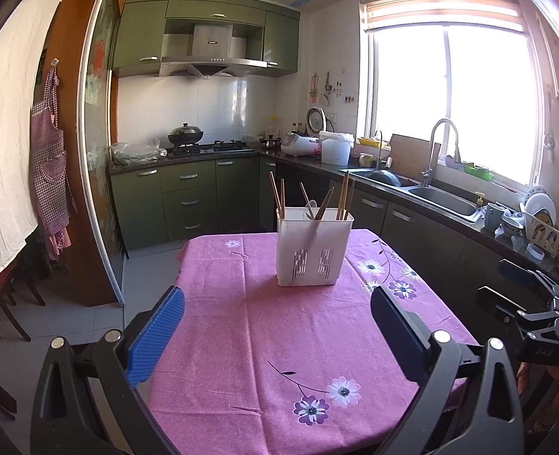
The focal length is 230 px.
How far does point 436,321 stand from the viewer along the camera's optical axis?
36.1 centimetres

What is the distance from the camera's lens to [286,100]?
2168 mm

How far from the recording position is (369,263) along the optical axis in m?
0.562

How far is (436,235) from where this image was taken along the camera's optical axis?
0.744 meters

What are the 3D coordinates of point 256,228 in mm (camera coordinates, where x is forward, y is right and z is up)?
(2230, -227, -5)

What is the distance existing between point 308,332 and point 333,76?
2035 mm

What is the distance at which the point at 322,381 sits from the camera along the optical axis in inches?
10.78

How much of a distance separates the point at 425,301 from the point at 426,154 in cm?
114.7

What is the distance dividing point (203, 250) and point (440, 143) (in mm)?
1432

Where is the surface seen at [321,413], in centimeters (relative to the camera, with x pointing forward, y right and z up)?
(22.5, 5.7, -24.8)

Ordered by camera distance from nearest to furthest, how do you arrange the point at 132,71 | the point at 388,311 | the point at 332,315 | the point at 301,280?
the point at 388,311, the point at 332,315, the point at 301,280, the point at 132,71

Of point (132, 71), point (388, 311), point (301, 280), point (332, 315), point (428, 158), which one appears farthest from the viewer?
point (132, 71)

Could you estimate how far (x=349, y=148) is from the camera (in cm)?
142.9

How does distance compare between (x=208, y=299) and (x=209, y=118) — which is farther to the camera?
(x=209, y=118)

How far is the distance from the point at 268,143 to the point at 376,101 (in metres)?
1.100

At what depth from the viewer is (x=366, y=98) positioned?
154.5 cm

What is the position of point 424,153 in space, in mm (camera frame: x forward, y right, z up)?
(1178, 927, 466)

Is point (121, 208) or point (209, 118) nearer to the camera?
point (121, 208)

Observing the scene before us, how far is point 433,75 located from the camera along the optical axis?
1028mm

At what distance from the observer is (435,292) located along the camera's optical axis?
2.535 feet

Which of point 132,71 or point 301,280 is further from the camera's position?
point 132,71

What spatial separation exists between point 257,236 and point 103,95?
164.9 centimetres

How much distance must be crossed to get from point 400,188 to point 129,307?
68.52 inches
